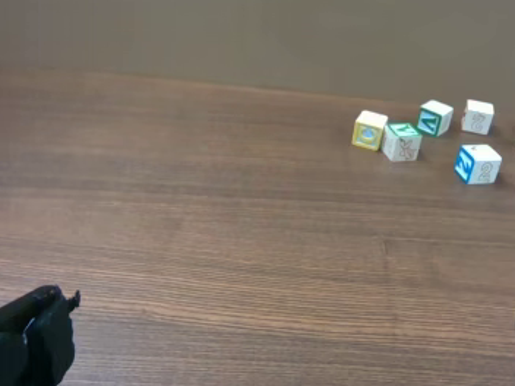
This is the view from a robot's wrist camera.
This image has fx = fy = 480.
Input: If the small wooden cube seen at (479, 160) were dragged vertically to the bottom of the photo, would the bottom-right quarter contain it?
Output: yes
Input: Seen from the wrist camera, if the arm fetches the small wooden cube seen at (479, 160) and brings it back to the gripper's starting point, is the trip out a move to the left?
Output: no
